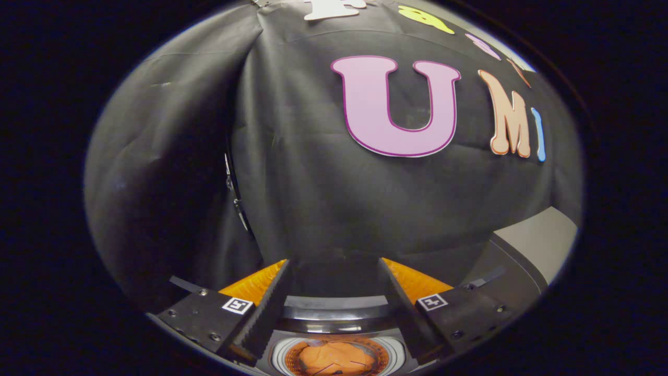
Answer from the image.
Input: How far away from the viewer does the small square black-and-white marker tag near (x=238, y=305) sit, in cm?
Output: 5.9
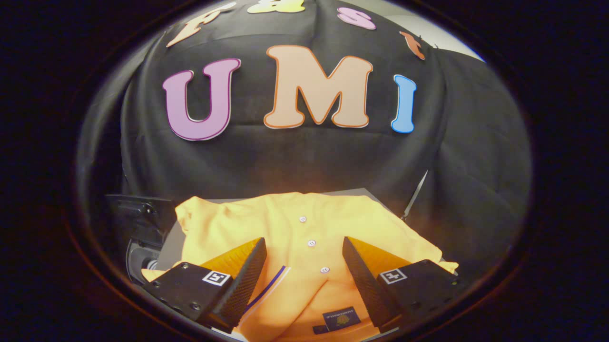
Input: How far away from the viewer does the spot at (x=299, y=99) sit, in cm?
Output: 37.9
